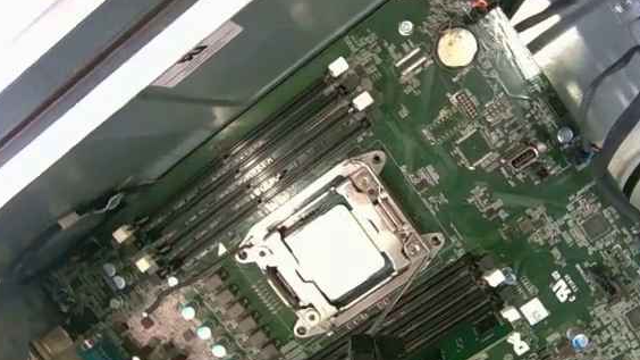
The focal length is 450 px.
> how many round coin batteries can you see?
just one
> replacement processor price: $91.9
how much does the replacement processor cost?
the replacement processor costs $91.9.
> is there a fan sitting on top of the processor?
no, there isn't
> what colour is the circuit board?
green
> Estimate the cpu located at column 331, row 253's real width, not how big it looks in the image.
4.3 centimetres.
